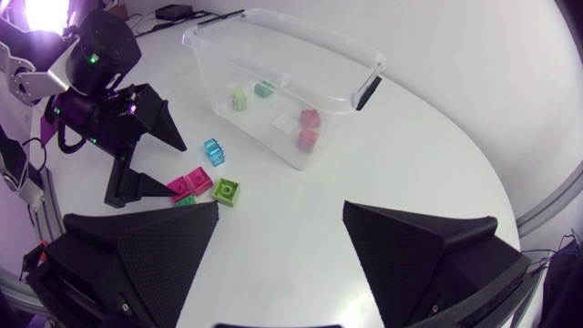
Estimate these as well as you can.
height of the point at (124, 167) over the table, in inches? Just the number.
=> 5.0
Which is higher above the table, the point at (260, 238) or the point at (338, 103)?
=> point at (338, 103)
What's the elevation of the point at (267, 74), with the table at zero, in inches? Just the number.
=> 6.7
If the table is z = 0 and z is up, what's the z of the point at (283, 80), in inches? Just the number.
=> 6.8
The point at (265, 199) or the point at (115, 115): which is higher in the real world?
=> point at (115, 115)
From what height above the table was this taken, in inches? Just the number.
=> 11.5
